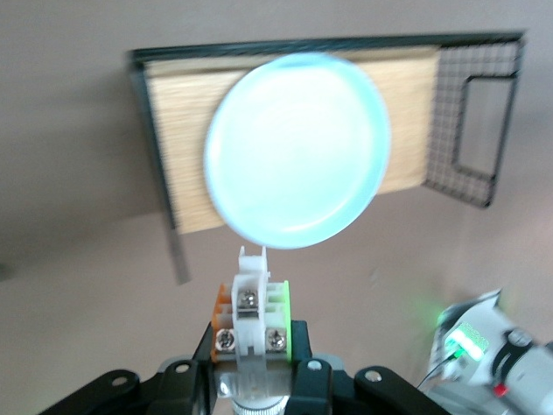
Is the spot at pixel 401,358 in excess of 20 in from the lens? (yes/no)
yes
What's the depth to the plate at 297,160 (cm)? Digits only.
34.4
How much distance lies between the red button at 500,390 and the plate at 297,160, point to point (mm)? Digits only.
680
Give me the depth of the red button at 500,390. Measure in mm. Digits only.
669
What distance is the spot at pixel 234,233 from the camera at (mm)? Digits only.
528
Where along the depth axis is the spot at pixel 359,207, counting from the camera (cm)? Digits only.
37.0
